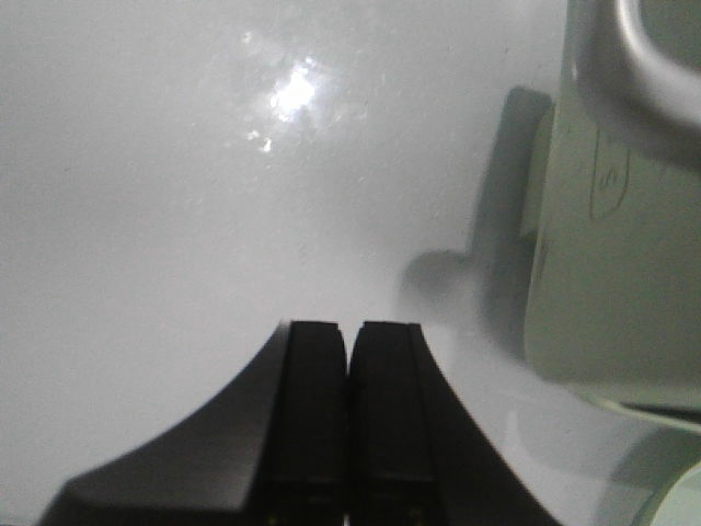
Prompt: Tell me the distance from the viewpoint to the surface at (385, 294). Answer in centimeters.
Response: 33.9

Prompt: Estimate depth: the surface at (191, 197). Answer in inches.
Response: 13.1

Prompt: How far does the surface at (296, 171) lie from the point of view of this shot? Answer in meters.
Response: 0.348

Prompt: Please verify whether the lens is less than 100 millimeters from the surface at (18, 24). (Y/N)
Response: N.

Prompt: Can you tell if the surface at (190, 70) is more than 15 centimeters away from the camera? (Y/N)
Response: Y.

